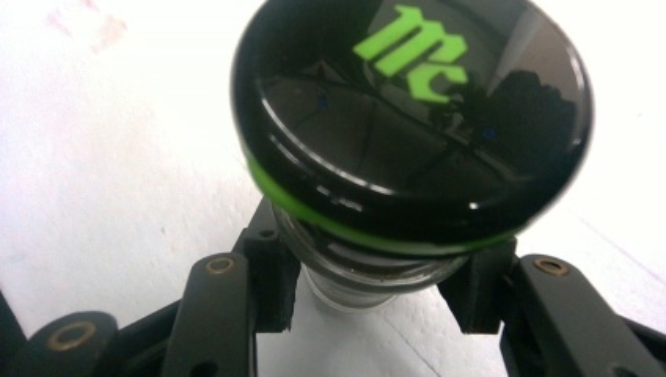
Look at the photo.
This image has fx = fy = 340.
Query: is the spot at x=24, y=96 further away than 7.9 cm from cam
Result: Yes.
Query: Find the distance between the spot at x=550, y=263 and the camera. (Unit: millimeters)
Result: Approximately 69 mm.
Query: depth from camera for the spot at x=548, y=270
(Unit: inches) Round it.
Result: Approximately 3 in.
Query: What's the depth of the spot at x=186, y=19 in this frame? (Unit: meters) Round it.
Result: Approximately 0.20 m.
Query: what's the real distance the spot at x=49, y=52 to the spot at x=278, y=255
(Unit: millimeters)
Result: Approximately 211 mm.
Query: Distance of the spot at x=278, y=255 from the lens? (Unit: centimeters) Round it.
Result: Approximately 7 cm.
